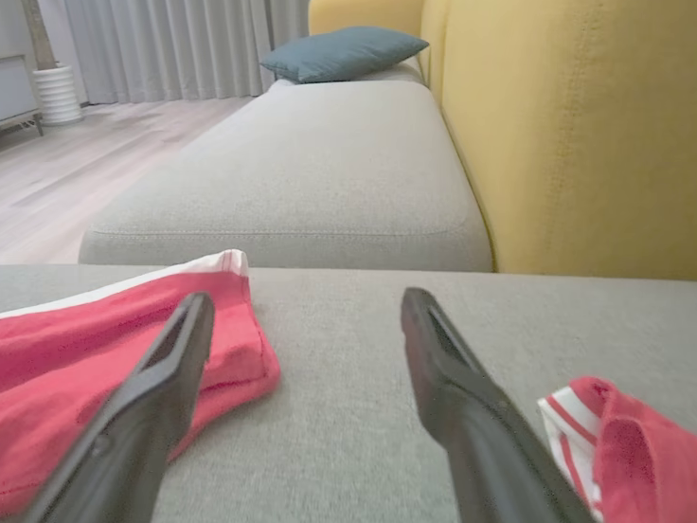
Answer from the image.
Question: Could you estimate how far the surface at column 445, row 34 is from the camera (meters)? Return JSON.
Answer: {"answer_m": 1.448}

Question: Give the 3D distance separating the surface at column 51, row 377 and the surface at column 94, row 84. [meters] Return JSON.
Answer: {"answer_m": 4.304}

Question: Find out if the surface at column 388, row 186 is farther than 1.5 m from the camera
Return JSON.
Answer: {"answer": false}

